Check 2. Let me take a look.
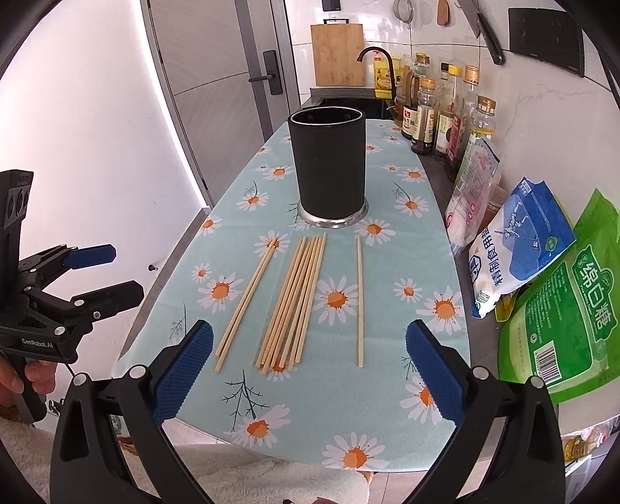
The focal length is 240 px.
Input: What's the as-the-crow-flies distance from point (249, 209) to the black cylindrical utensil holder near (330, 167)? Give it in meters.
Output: 0.187
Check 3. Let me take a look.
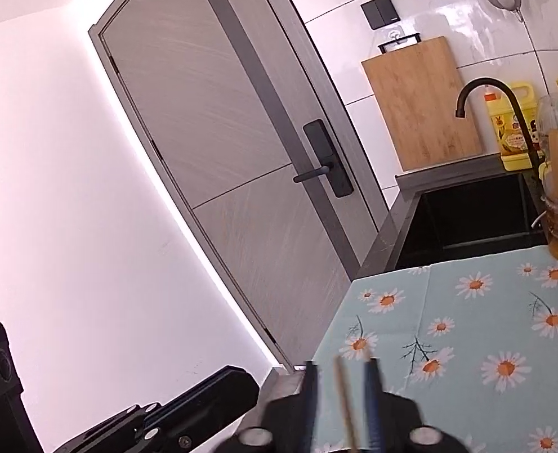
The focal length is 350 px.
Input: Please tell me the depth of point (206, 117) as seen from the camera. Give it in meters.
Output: 1.301
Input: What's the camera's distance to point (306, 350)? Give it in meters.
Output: 1.708
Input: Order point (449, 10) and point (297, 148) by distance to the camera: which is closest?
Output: point (449, 10)
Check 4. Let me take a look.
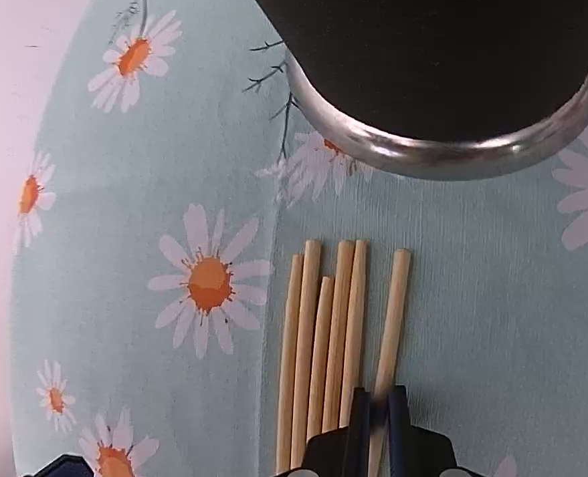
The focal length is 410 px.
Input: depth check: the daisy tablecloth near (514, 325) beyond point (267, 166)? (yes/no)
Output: No.
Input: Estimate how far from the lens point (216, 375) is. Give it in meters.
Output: 0.143
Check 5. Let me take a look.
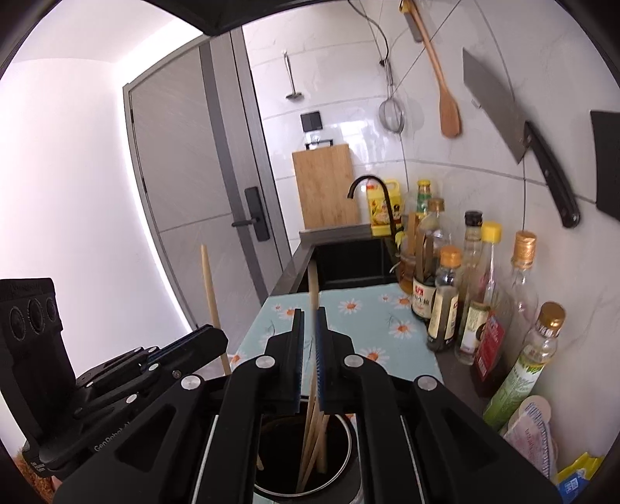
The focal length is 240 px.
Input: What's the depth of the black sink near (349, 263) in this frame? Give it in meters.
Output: 1.054
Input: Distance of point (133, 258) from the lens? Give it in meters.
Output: 1.207
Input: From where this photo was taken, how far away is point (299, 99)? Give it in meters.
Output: 0.883
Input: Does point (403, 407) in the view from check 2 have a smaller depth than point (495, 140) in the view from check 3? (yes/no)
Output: Yes.
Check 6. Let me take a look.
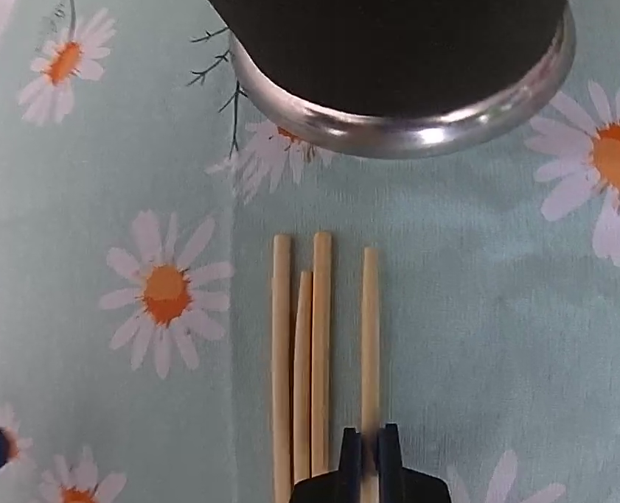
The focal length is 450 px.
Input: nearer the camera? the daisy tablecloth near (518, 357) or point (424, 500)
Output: point (424, 500)
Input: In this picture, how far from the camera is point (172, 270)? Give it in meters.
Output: 0.148
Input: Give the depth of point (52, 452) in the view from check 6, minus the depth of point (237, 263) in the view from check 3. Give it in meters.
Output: -1.458
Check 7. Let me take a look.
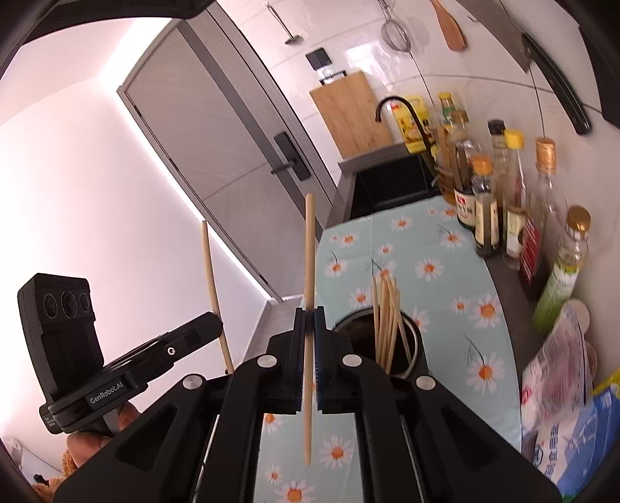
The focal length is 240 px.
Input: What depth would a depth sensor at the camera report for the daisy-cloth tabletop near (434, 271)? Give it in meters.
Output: 0.424
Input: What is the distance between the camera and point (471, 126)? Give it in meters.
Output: 0.318
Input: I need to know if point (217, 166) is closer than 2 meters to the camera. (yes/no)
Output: Yes.
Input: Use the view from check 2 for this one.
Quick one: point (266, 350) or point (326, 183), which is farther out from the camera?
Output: point (326, 183)
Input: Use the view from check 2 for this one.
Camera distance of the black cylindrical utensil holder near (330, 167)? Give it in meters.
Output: 0.294
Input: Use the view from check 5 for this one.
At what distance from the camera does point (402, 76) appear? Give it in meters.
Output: 0.576
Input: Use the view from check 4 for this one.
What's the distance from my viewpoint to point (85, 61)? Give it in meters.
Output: 0.211
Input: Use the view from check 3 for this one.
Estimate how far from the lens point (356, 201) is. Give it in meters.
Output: 1.173
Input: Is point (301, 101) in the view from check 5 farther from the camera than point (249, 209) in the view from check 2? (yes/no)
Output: Yes.
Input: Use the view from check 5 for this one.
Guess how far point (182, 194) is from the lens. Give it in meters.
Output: 1.188
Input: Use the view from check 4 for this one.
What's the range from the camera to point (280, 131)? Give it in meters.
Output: 0.149
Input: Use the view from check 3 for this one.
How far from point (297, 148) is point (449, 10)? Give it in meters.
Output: 0.678
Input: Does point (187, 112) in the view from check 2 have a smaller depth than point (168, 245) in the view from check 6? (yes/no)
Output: No.
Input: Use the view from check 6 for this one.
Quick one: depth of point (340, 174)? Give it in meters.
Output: 0.137
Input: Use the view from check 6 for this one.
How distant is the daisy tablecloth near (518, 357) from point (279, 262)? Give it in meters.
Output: 0.075
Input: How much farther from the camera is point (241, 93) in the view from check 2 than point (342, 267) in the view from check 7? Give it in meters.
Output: 0.544
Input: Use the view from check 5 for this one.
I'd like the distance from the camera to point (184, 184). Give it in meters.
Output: 1.163
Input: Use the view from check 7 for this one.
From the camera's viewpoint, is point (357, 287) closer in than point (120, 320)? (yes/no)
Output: Yes.
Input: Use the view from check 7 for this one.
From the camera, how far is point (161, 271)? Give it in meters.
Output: 1.235
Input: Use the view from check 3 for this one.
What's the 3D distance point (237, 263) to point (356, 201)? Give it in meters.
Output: 0.686
